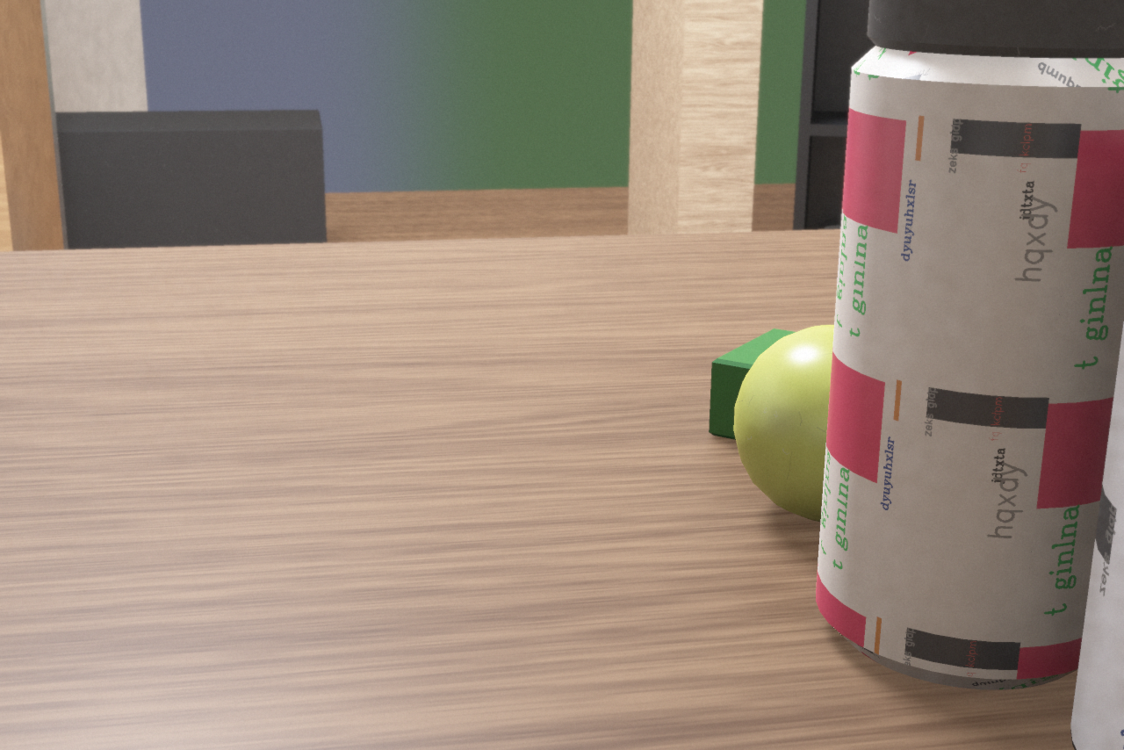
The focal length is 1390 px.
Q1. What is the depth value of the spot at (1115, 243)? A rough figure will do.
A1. 0.28 m

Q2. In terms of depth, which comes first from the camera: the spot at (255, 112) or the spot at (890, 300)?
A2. The spot at (890, 300)

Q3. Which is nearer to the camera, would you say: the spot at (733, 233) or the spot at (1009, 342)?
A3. The spot at (1009, 342)

